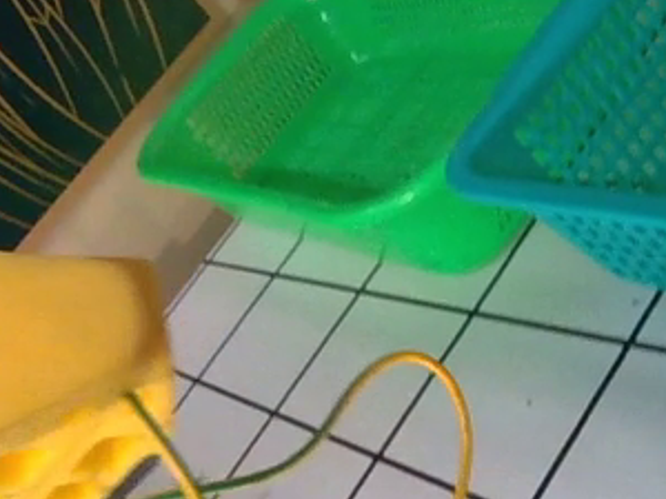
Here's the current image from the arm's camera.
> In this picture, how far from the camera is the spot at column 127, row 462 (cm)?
13.9
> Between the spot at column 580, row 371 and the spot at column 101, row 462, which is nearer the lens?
spot at column 101, row 462
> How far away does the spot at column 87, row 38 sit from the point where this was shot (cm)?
75.0
